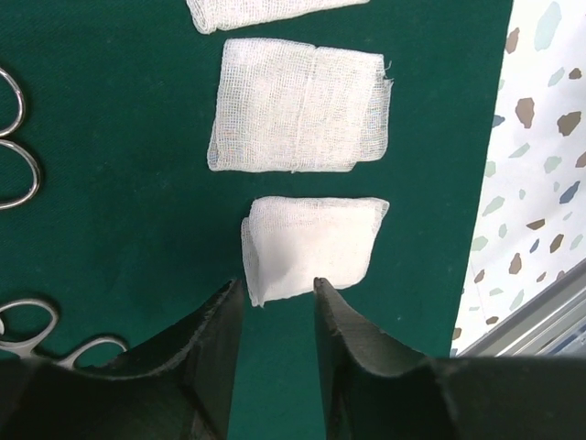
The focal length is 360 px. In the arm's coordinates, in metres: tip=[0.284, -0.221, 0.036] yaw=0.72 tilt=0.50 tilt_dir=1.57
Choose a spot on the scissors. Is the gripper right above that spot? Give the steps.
Scissors: at (23, 348)
Going straight down, the gripper lands at: (264, 253)
Gap right in the picture ≈ -0.102 m
Gap up in the picture ≈ -0.022 m
Picture right, in the arm's axes = (cos(yaw), sin(yaw)) = (cos(0.72), sin(0.72)) = (0.752, 0.659)
Picture up, in the arm's axes = (-sin(yaw), cos(yaw)) = (-0.659, 0.752)
Move = gap right × picture right + gap up × picture up = -0.102 × (0.752, 0.659) + (-0.022) × (-0.659, 0.752) = (-0.062, -0.084) m
New position = tip + move = (0.284, -0.221) + (-0.062, -0.084) = (0.222, -0.305) m
Distance to move = √((-0.062)² + (-0.084)²) = 0.104 m
Lined up (within 0.02 m)? 0.104 ≥ 0.02, so no
